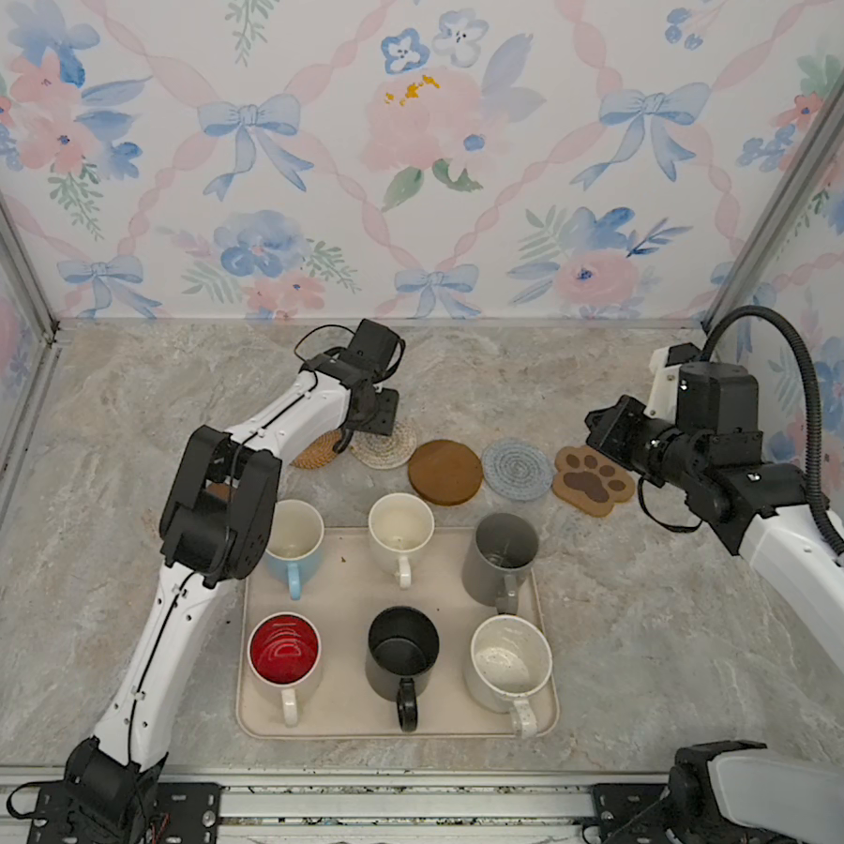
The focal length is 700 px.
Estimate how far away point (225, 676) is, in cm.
85.4
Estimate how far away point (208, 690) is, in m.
0.85
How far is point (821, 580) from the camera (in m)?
0.50
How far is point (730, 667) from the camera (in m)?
0.86
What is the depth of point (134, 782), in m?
0.65
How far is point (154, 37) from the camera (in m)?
0.90
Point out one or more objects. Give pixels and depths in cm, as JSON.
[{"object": "red inside mug", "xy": [284, 647], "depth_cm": 84.9}, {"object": "beige tray", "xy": [340, 706], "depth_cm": 83.3}, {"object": "white speckled mug", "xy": [509, 659], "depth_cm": 85.2}, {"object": "black mug", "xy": [400, 653], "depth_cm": 86.0}, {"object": "brown wooden round coaster", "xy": [444, 472], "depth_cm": 104.2}, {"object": "cream white mug", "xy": [399, 523], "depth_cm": 92.8}]
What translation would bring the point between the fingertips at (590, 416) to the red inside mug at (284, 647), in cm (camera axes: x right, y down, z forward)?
-36.7, 28.0, 0.9
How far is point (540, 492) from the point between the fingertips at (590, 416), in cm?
21.1
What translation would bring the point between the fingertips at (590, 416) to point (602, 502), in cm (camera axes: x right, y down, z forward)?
7.6, 12.7, 16.3
